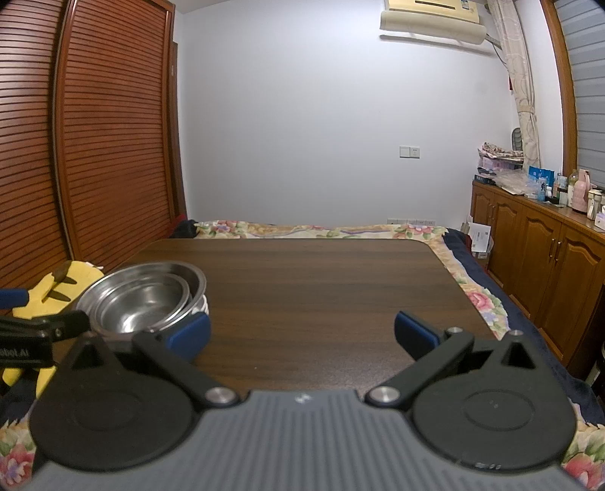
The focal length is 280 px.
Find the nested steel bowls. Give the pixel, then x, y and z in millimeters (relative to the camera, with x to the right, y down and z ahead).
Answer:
(144, 301), at (-213, 72, 325)

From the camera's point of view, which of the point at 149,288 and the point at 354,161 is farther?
the point at 354,161

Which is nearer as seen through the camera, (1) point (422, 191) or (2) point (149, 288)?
(2) point (149, 288)

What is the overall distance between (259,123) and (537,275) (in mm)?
2223

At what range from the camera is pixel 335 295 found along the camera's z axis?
410mm

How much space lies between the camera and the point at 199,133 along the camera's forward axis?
2.17 m

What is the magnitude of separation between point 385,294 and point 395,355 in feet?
0.44

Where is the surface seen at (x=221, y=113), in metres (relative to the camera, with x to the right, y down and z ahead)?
(-0.697, -1.131, 2.090)

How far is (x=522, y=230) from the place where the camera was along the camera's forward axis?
1.31 meters

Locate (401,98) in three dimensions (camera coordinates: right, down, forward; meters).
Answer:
(0.756, -1.171, 1.869)

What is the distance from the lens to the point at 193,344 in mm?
104

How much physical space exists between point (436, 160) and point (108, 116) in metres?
2.19

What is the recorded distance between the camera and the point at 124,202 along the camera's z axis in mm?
1001

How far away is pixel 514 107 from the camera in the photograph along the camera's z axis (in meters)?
1.67

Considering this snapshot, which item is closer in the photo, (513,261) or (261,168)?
(513,261)

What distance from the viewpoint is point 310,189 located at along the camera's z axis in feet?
7.29

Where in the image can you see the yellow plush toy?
[81, 278]

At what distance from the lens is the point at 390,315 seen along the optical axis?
1.168 ft

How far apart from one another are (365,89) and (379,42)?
45.0cm

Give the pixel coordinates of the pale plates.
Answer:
[204, 306]
